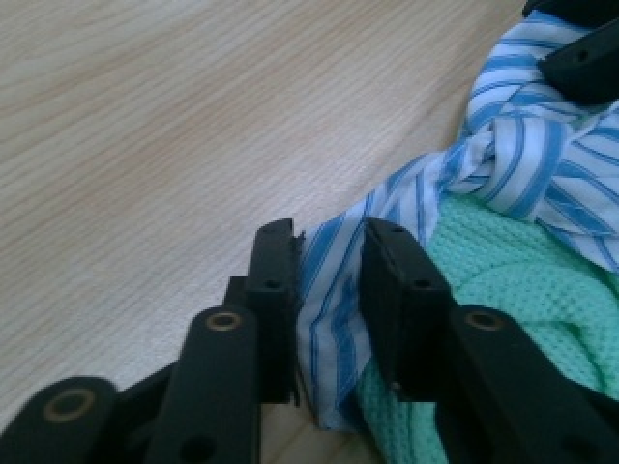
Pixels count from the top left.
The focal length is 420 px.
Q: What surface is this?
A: A light wood-grain surface
Q: Estimate the distance between the camera and point (542, 43). Tell me briefly.
A: From the lens, point (542, 43) is about 11.9 cm away.
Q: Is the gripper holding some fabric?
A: Yes, the gripper has fabric between its jaws.
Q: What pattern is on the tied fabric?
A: It has blue and white stripes.
Q: How much distance separates the camera from the knot at (496, 161)? Answer in a sentence.
A: By my estimate, the knot at (496, 161) is 9.7 cm from the camera.
Q: Give the depth of point (306, 285) relative to the camera. Answer in a sentence.
A: From the viewpoint of this photo, point (306, 285) is 9.2 cm away.
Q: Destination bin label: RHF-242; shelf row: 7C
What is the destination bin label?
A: The destination bin label is RHF-242.
